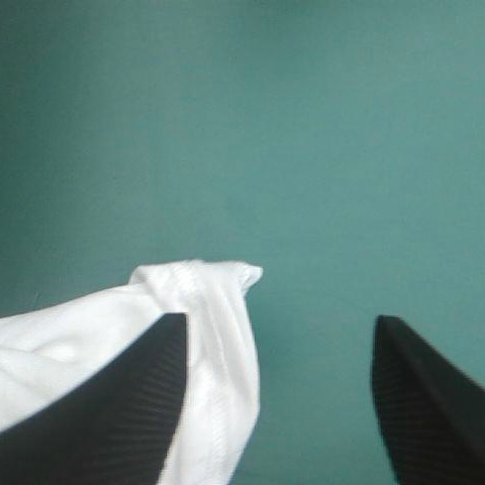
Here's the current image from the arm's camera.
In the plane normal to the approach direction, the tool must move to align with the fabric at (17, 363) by 9.9 centimeters to the left and 4.5 centimeters down.
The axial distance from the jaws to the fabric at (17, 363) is 5.6 centimeters.
